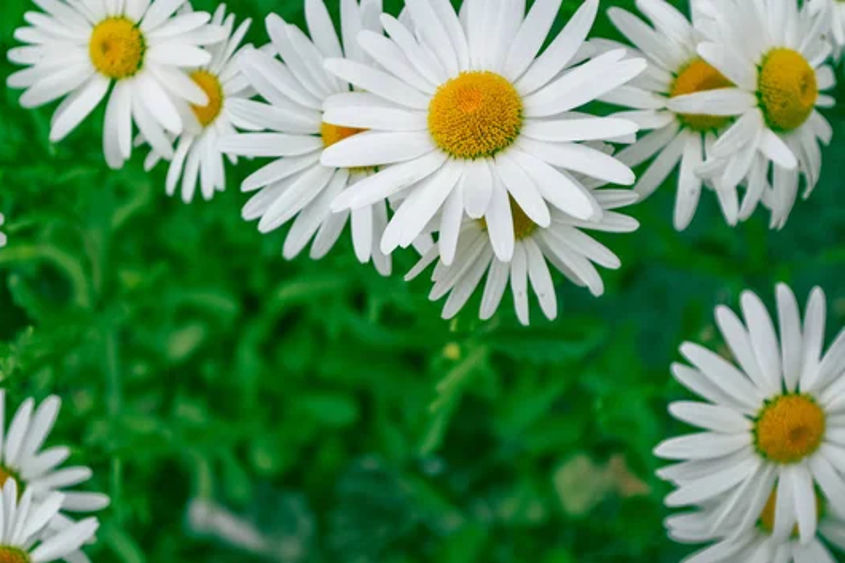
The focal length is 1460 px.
Query: What's the distance from my viewpoint to the flower center disc florets at [475, 115]?
(A) 8.0 centimeters (B) 63.0 centimeters (C) 31.7 centimeters (D) 15.9 centimeters
Result: (C) 31.7 centimeters
Query: How far away from the viewer does the white daisy flower at [526, 255] sit?
(A) 16.5 centimeters (B) 33.1 centimeters (C) 8.2 centimeters
Result: (B) 33.1 centimeters
Query: distance from camera to the spot at [756, 142]?
(A) 3.1 centimeters (B) 6.8 centimeters (C) 15.0 centimeters (D) 32.9 centimeters
Result: (D) 32.9 centimeters
Query: How much is the distance from the white daisy flower at [526, 255] to the flower center disc florets at [475, 115]?
(A) 2.3 centimeters (B) 5.5 centimeters (C) 3.5 centimeters (D) 8.6 centimeters
Result: (C) 3.5 centimeters
